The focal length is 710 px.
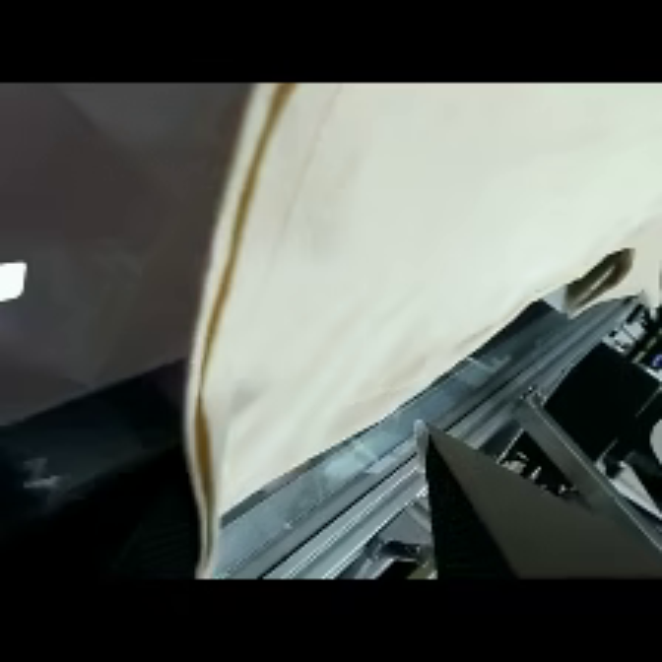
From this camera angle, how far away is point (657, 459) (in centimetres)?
64.3

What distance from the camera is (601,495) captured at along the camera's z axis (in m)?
0.528

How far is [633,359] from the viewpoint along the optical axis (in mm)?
678

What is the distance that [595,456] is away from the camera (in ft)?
2.196

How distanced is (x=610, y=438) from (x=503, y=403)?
0.240 meters

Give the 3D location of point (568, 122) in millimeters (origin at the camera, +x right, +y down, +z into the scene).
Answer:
(89, -75, 242)

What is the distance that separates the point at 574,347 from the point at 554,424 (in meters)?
0.061

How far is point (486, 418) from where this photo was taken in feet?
1.546

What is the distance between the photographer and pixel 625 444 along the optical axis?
2.159ft

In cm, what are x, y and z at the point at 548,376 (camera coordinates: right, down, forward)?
(18.0, 2.6, 53.3)

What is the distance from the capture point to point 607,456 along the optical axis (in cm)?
66.6

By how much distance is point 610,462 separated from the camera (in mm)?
663

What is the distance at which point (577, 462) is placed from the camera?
536 mm

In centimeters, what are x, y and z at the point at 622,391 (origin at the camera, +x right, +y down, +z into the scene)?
(29.4, 4.6, 66.4)

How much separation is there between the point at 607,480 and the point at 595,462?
146 millimetres
